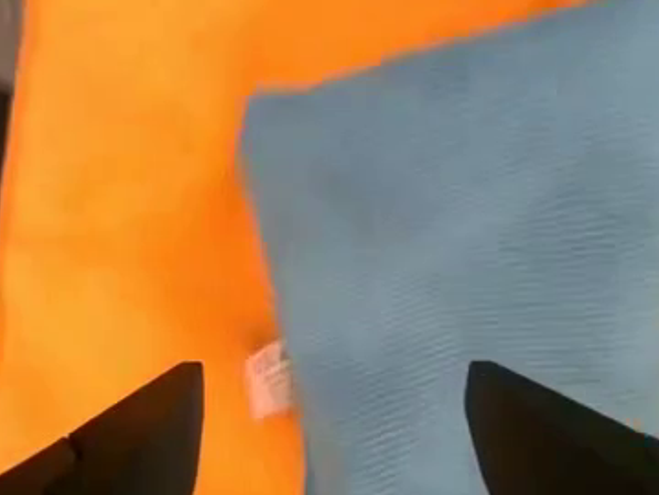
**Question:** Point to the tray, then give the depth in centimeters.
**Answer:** No tray in view, so I can't say.

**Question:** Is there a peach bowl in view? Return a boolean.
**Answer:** False

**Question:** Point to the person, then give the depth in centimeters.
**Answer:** No person in view, so I can't say.

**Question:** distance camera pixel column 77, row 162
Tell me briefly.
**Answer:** About 20.0 cm.

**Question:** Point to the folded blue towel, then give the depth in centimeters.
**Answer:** column 476, row 263, 15.0 cm

